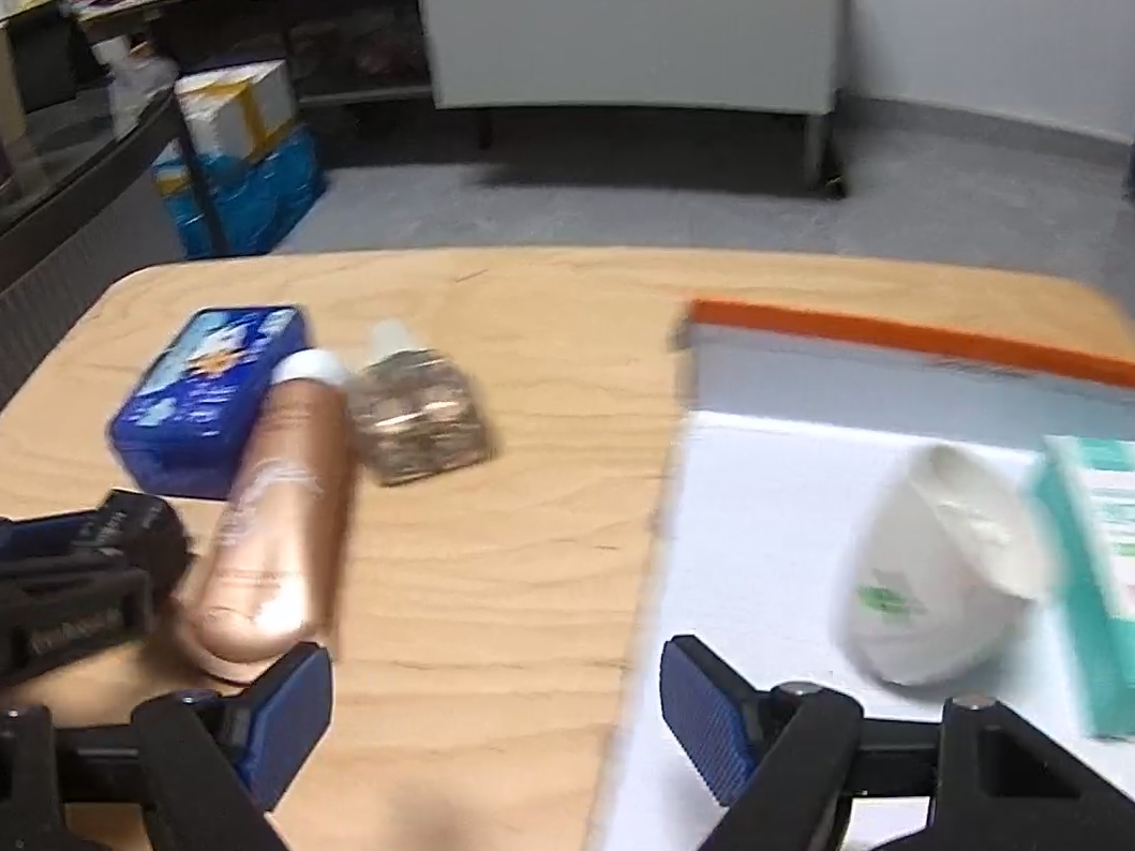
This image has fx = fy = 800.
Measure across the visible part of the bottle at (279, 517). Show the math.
True size ≈ 4.2 cm
Edges: (228, 498), (344, 541)
Apparent size = √((344 − 228)² + (541 − 498)²) = 124 px
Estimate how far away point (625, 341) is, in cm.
32.5
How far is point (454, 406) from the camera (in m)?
0.274
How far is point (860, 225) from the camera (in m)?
1.104
